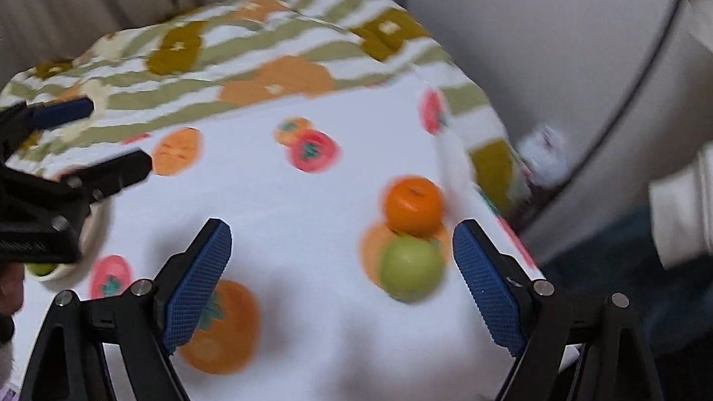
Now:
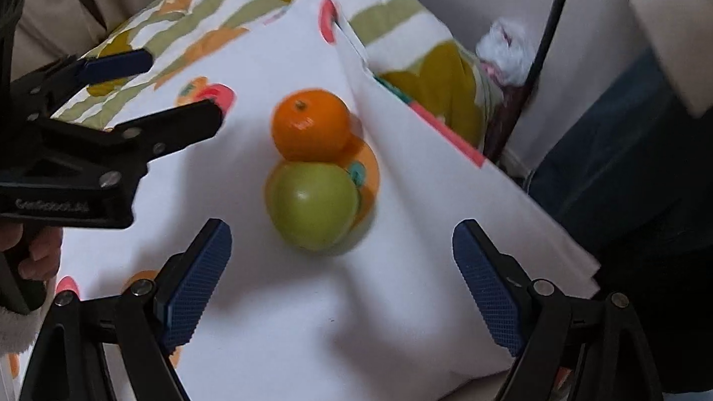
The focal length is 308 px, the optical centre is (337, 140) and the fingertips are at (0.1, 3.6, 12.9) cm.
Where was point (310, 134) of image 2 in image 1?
[418, 216]
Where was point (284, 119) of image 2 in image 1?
[398, 197]
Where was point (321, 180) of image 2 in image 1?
[422, 252]
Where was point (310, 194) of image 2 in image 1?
[413, 261]
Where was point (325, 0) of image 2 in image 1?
[430, 91]
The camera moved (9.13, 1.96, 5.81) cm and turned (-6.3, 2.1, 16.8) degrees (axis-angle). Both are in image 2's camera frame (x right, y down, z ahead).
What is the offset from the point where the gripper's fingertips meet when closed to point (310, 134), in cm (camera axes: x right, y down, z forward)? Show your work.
Match in image 1: (418, 216)
Lens distortion: small
Corrected for the turn = (418, 216) rotated by (6.3, -2.1, -16.8) degrees = (418, 157)
Shift in x = 418 - 310 = 108 px
Pixels from centre = 418 - 337 = 81 px
Depth = (focal length * move right - pixels from centre * move ahead) / shift = (308 * 9.13 - 81 * 5.81) / 108 = (2812.04 - 470.61) / 108 = 2341.43 / 108 = 21.7 cm
Right of the camera = (x - centre x) * depth / focal length = (310 - 337) * 21.7 / 308 = -1.9 cm
Down from the camera = (y - centre y) * depth / focal length = (134 - 140) * 21.7 / 308 = -0.4 cm
From the fingertips = (right, down, depth) - fingertips = (-1.9, -0.4, 21.7) - (0.1, 3.6, 12.9) = (-2.0, -4.0, 8.8) cm
If I closed now, would that point be between the fingertips? no
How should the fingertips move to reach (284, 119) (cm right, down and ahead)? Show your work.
Match in image 1: (398, 197)
Lens distortion: small
Corrected for the turn = (398, 197) rotated by (6.3, -2.1, -16.8) degrees = (395, 145)
Shift in x = 395 - 284 = 111 px
Pixels from centre = 395 - 337 = 58 px
Depth = (focal length * move right - pixels from centre * move ahead) / shift = (308 * 9.13 - 58 * 5.81) / 111 = (2812.04 - 336.98) / 111 = 2475.06 / 111 = 22.3 cm
Right of the camera = (x - centre x) * depth / focal length = (284 - 337) * 22.3 / 308 = -3.8 cm
Down from the camera = (y - centre y) * depth / focal length = (119 - 140) * 22.3 / 308 = -1.5 cm
From the fingertips = (right, down, depth) - fingertips = (-3.8, -1.5, 22.3) - (0.1, 3.6, 12.9) = (-3.9, -5.1, 9.4) cm
If I closed now, would that point be between the fingertips? no
